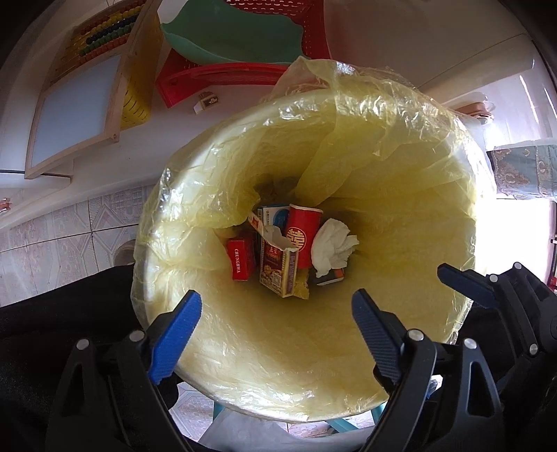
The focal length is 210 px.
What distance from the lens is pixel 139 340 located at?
0.061 metres

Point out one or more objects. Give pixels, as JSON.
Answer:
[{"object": "yellow-lined bin", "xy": [244, 181]}, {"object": "crumpled white tissue", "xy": [332, 245]}, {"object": "purple card box", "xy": [279, 266]}]

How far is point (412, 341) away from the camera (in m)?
0.058

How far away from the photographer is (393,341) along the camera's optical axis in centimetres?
6.3

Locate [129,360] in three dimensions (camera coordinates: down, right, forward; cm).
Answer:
(4.2, -4.8, 4.9)

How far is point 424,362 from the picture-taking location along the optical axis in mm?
46

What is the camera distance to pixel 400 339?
0.207 ft

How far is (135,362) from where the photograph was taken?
0.049m

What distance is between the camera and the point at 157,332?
7.0cm

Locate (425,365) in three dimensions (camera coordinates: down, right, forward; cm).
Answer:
(4.1, 4.7, 4.5)

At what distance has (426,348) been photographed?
0.171 ft
